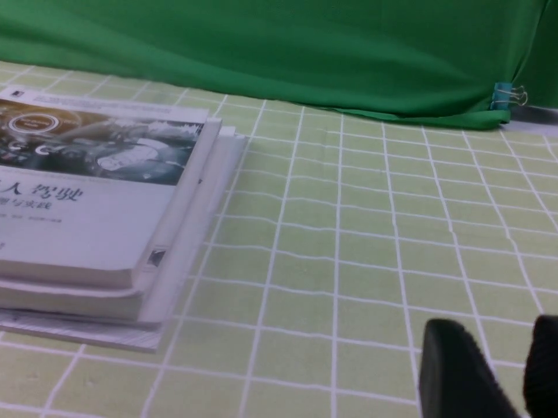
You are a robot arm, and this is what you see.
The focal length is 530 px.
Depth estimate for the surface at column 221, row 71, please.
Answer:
Somewhere near 65.2 cm.
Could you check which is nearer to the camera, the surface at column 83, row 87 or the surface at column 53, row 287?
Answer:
I'd say the surface at column 53, row 287.
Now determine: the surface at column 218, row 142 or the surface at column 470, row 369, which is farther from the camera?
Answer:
The surface at column 218, row 142 is the farther one.
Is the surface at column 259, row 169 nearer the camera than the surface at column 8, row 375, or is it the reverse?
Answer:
I'd say the surface at column 8, row 375.
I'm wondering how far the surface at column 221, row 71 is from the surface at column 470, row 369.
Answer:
Straight line: 60.6 cm.
